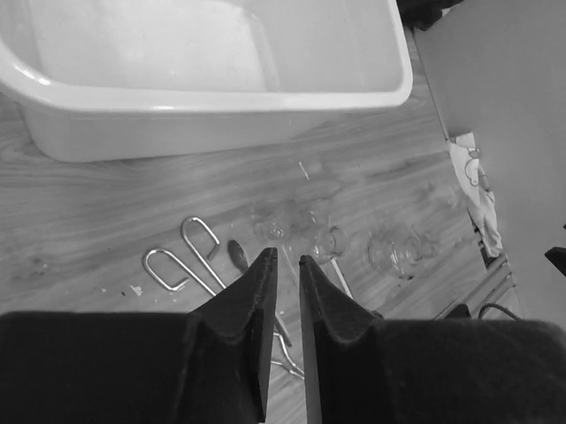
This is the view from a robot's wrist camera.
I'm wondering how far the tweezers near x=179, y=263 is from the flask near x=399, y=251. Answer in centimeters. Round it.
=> 29 cm or so.
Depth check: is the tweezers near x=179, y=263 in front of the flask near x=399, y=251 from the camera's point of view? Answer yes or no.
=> yes
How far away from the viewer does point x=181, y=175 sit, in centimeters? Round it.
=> 37 cm or so.
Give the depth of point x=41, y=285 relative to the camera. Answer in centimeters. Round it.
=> Roughly 29 cm from the viewpoint.
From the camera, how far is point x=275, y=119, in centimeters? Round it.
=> About 30 cm.
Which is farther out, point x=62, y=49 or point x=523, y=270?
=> Point x=523, y=270, I'd say.
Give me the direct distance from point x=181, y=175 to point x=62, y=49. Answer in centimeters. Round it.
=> Roughly 16 cm in a straight line.
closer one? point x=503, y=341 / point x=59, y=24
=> The nearer one is point x=503, y=341.
